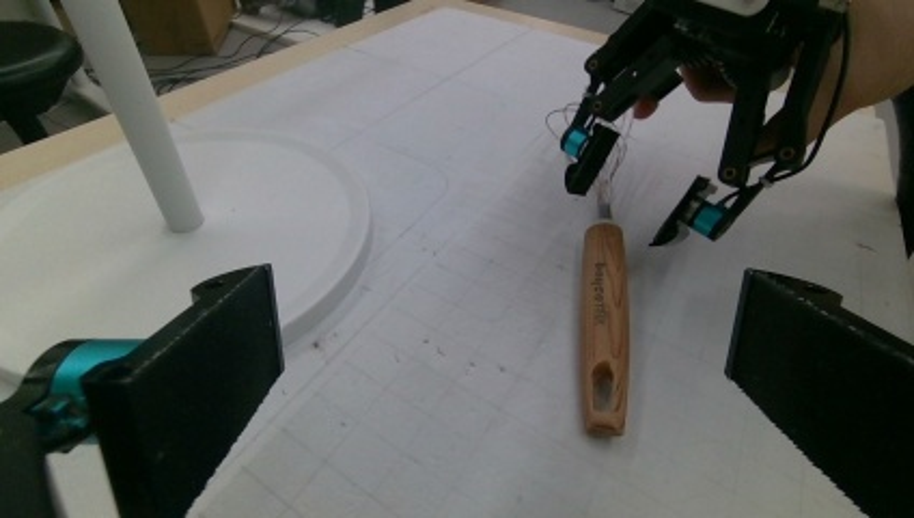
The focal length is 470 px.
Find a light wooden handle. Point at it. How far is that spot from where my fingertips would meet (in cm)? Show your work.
Where the fingertips would meet: at (497, 290), depth ≈ 11.4 cm
Light wooden handle: at (606, 314), depth ≈ 22.3 cm
Forward = object depth − fingertip depth = 22.3 − 11.4 = 10.9 cm
Right of the fingertips ≈ 6.2 cm
Down from the fingertips ≈ 1.9 cm
Distance = √(forward² + right² + down²) = √(10.9² + 6.2² + 1.9²) = 12.7 cm
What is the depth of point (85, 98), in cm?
155.3
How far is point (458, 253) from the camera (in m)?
0.277
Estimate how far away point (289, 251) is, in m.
0.256
